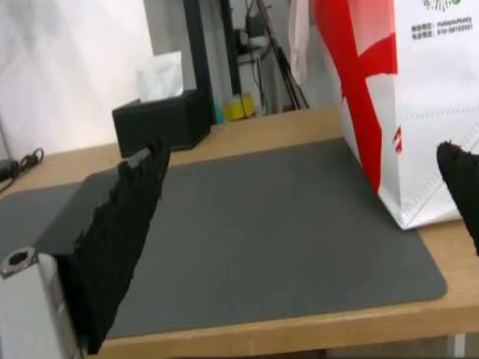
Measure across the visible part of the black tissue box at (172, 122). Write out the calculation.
Real size ≈ 23.1 cm
Opposite edges: (116, 133), (209, 115)
Size in the image = √((209 − 116)² + (133 − 115)²) = 95 px
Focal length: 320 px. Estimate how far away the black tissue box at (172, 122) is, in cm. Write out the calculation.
Distance from the camera = focal length × real size ÷ size in the image = 320 × 23.1 ÷ 95 = 77.8 cm
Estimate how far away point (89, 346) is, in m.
0.079
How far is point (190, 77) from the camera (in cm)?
114.9
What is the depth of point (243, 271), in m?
0.362
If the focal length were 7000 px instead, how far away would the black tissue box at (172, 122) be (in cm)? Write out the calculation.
Distance from the camera = focal length × real size ÷ size in the image = 7000 × 23.1 ÷ 95 = 1702.1 cm
